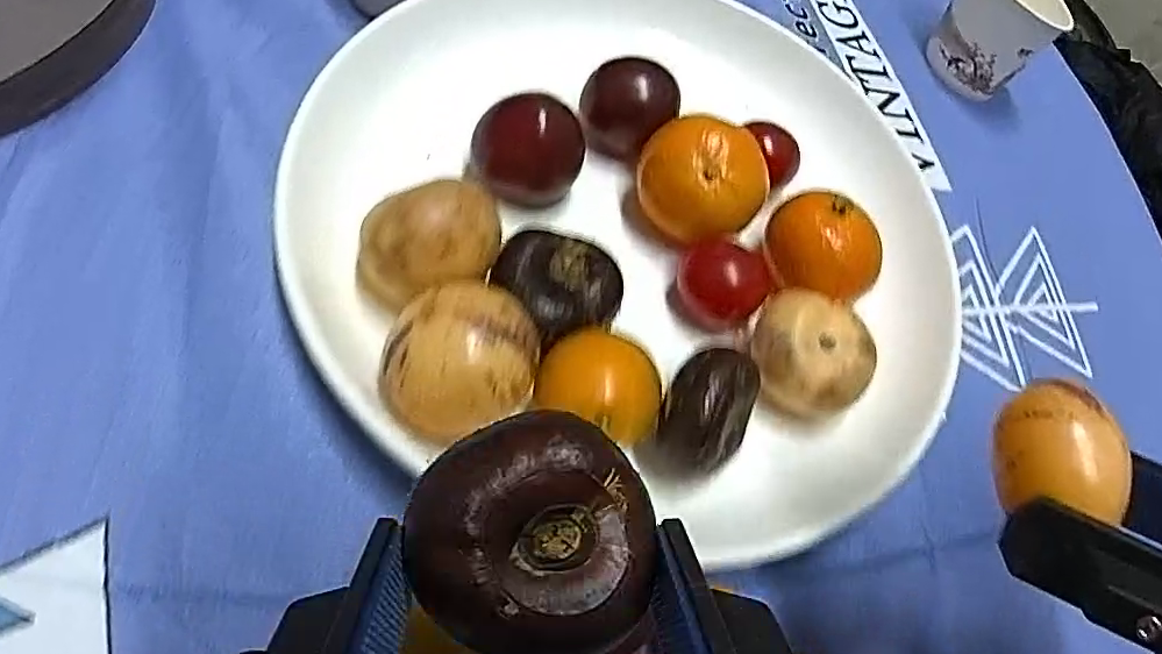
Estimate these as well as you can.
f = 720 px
Prompt: Verify: width of the red cherry tomato at <725, 282> > 0.7 inches?
Response: Yes.

Prompt: Depth to the red cherry tomato at <725, 282>, please. Answer in inches.
Response: 9.1 inches.

